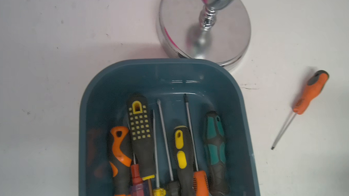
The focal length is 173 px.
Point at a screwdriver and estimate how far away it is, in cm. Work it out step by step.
Pixel: (309, 94)
Endpoints: (272, 149), (324, 70)
Apparent size = √((324 - 272)² + (149 - 70)²) = 95 px
Physical size ≈ 15.6 cm
Distance = focal length · physical size / apparent size = 173 · 15.6 / 95 = 28.4 cm
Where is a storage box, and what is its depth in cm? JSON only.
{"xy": [159, 69], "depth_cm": 19.8}
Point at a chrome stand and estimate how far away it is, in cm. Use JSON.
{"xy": [176, 18], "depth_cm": 25.6}
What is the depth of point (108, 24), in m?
0.255
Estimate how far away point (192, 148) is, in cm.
21.8
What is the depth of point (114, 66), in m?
0.173
